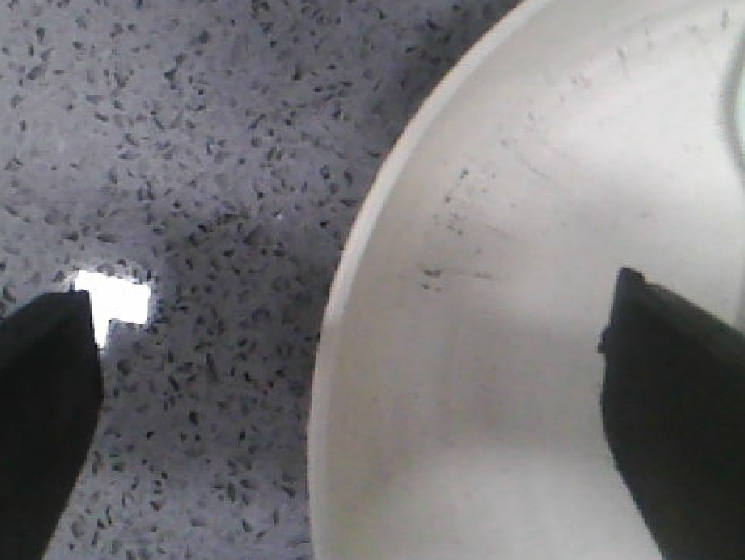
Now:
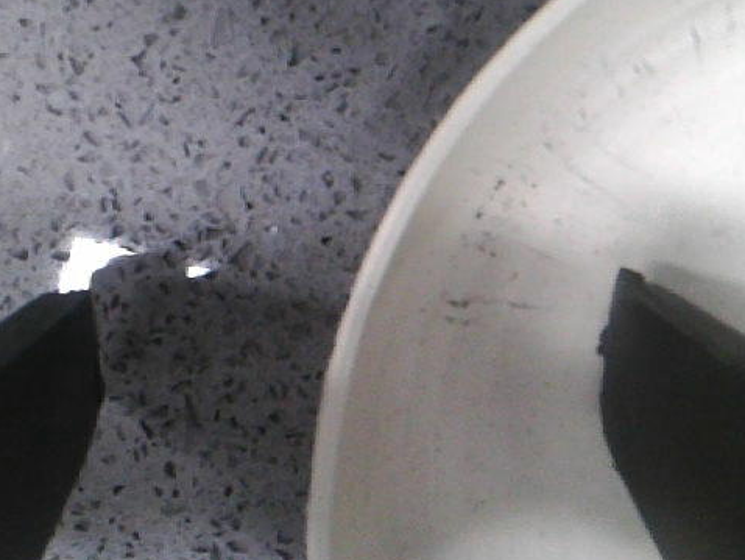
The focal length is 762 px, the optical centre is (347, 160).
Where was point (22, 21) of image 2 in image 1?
[76, 44]
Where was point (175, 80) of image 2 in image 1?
[200, 92]
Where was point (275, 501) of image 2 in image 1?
[281, 444]
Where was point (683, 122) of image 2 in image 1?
[614, 124]
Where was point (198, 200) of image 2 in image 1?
[218, 190]
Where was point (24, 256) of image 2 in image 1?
[74, 237]
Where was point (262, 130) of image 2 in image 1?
[271, 132]
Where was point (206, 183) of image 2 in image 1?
[225, 176]
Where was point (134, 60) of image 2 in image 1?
[167, 75]
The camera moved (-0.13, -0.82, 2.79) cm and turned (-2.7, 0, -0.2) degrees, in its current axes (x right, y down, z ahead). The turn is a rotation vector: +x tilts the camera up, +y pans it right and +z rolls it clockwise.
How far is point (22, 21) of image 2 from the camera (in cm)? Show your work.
Same point in image 1: (76, 44)
Lens distortion: small
Without the rotation = (76, 44) rotated by (2.7, 0, 0.2) degrees = (74, 6)
Disparity in x = 74 - 22 = 52 px
Pixels from centre = 74 - 347 = -273 px
Depth = (focal length * move right - pixels from centre * move ahead) / disparity = (762 * (-0.13) - (-273) * 2.79) / 52 = (-99.06 - (-761.67)) / 52 = 662.61 / 52 = 12.7 cm
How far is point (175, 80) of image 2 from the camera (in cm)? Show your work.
Same point in image 1: (200, 92)
Lens distortion: small
Without the rotation = (200, 92) rotated by (2.7, 0, 0.2) degrees = (200, 55)
Disparity in x = 200 - 175 = 25 px
Pixels from centre = 200 - 347 = -147 px
Depth = (focal length * move right - pixels from centre * move ahead) / disparity = (762 * (-0.13) - (-147) * 2.79) / 25 = (-99.06 - (-410.13)) / 25 = 311.07 / 25 = 12.4 cm
